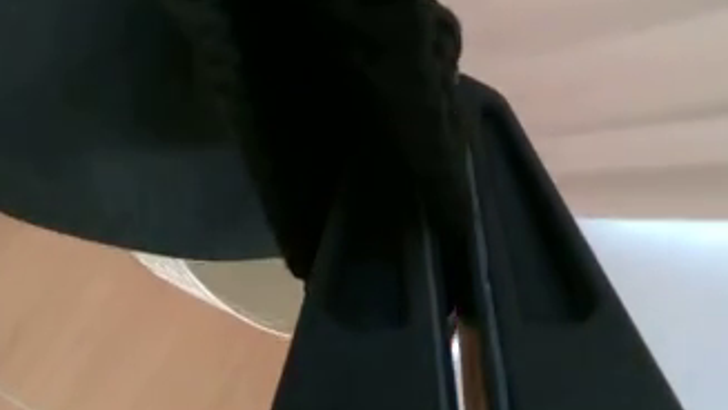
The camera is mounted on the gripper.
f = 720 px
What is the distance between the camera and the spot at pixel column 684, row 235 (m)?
1.250 meters

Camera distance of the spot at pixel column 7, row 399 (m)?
1.088 meters

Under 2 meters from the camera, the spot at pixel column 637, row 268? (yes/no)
yes

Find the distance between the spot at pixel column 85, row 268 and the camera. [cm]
115.8 centimeters

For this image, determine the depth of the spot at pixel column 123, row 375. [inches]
46.9 inches

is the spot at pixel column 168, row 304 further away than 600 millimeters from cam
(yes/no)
yes

